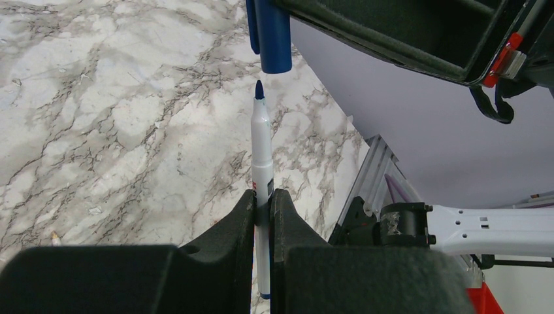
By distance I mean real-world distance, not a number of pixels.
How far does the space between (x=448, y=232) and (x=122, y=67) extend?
468 mm

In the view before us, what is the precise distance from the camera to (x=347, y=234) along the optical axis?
1.622 ft

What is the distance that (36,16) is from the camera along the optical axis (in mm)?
302

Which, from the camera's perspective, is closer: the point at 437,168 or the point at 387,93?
the point at 387,93

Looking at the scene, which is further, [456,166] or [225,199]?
[456,166]

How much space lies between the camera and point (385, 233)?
0.417m

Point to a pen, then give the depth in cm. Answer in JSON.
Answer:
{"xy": [261, 150], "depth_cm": 11.9}

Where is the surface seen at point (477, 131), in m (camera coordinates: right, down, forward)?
(0.413, -0.061, 0.587)

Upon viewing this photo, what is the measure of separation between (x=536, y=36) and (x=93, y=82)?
375mm

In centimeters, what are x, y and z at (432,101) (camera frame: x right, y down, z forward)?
(32.2, -12.4, 59.5)

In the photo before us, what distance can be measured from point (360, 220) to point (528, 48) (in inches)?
18.64

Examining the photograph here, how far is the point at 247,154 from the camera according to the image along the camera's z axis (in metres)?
0.429

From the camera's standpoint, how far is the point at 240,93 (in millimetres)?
458

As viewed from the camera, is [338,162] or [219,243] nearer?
[219,243]

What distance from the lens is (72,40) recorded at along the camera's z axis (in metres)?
0.318

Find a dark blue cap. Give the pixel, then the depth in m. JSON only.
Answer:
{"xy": [275, 40], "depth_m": 0.093}

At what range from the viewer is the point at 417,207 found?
1.327ft

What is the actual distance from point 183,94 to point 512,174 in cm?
68.5

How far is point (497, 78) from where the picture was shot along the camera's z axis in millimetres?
109
